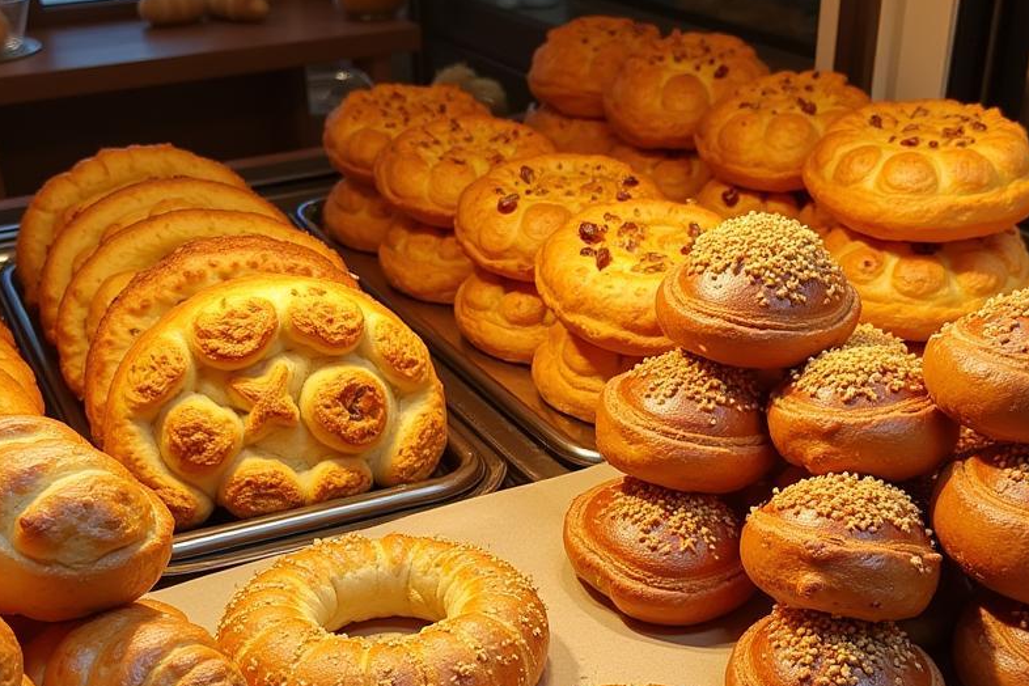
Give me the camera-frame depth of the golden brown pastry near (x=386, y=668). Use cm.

80.7

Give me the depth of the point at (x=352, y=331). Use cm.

97.0

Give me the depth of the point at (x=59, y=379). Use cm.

107.4

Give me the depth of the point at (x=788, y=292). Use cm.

85.7

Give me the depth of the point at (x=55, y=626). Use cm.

67.7

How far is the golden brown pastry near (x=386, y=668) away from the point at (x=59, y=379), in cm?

36.8

